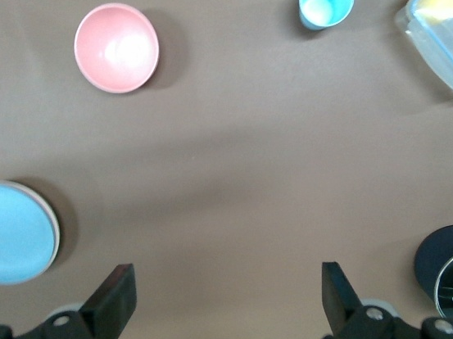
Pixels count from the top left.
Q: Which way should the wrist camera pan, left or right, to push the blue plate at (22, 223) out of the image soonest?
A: Right
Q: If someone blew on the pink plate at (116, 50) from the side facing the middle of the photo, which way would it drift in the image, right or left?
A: Left
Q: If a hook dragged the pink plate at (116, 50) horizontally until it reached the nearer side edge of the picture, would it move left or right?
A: Left
